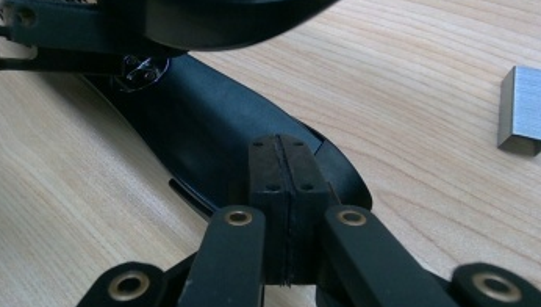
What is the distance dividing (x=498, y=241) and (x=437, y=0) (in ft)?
0.408

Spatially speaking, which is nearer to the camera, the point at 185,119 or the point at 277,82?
the point at 185,119

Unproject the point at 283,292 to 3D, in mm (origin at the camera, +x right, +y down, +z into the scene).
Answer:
(4, 45, 112)

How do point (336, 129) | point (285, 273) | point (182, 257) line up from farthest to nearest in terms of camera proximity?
point (336, 129), point (182, 257), point (285, 273)

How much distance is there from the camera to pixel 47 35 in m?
0.057

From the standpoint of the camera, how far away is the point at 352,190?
0.357 feet

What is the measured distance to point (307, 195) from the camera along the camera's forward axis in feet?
0.212

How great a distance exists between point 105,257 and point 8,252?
0.131ft

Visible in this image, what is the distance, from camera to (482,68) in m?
0.155

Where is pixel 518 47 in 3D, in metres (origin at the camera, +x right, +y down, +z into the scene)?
(0.112, -0.048, 0.159)

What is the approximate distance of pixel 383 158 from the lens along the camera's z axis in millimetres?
135

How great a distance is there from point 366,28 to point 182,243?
0.133 metres

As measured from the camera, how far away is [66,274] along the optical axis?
119 millimetres

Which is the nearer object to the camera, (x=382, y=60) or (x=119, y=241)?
(x=119, y=241)

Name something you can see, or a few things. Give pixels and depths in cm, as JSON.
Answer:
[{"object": "staple strip", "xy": [526, 108], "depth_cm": 13.2}]

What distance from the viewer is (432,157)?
135 mm

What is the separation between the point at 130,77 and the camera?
139mm
